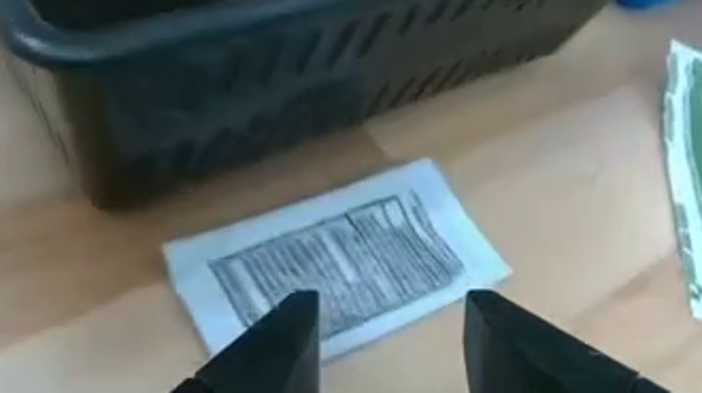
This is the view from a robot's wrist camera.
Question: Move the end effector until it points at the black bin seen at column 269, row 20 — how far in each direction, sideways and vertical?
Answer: 18 mm to the left, 48 mm up

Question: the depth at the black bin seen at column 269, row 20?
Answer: approx. 88 mm

